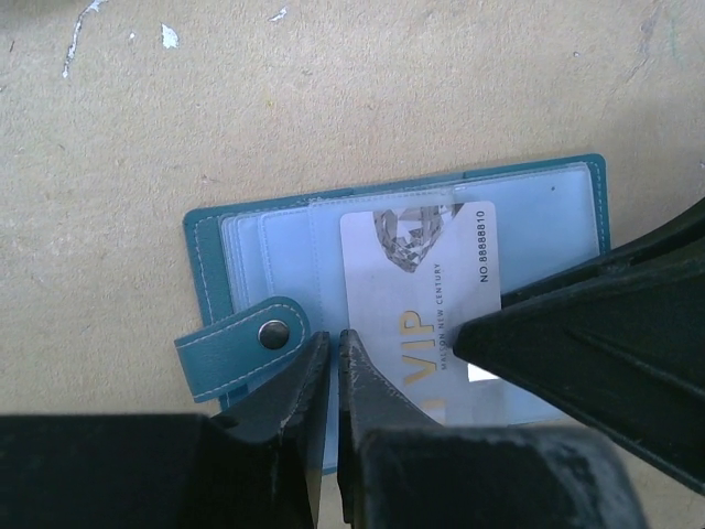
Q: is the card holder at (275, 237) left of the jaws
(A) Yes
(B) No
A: (A) Yes
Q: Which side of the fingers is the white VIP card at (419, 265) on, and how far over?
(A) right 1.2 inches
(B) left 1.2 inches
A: (A) right 1.2 inches
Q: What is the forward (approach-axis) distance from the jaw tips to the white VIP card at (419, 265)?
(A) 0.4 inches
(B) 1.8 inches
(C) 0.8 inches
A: (C) 0.8 inches
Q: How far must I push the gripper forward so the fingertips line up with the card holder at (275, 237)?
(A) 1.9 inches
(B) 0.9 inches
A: (B) 0.9 inches
